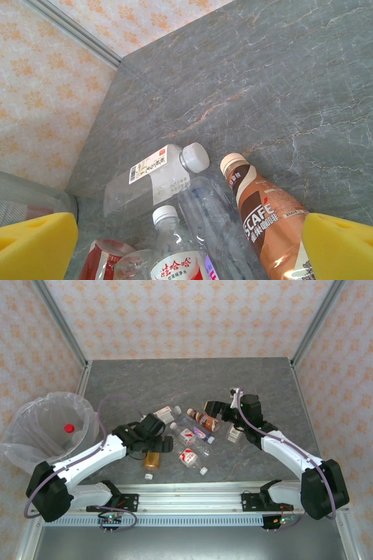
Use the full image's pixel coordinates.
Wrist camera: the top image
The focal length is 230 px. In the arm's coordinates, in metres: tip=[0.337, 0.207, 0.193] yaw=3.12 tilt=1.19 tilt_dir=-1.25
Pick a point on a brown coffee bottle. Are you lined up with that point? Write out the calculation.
Brown coffee bottle: at (265, 224)
Spot straight below the gripper: (290, 254)
Error right in the image: about -0.017 m
Error up in the image: about 0.024 m
Image right, in the arm's axes = (cos(yaw), sin(yaw)) = (cos(3.12), sin(3.12)) = (-1.000, 0.022)
Image up, in the arm's axes = (-sin(yaw), cos(yaw)) = (-0.022, -1.000)
Move = error right * image right + error up * image up = -0.017 * (-1.000, 0.022) + 0.024 * (-0.022, -1.000) = (0.016, -0.024) m
New position = tip + move = (0.337, 0.207) + (0.016, -0.024) = (0.353, 0.183) m
Distance to move = sqrt(0.016^2 + (-0.024)^2) = 0.029 m
Lined up (within 0.02 m)? 0.029 >= 0.02, so no
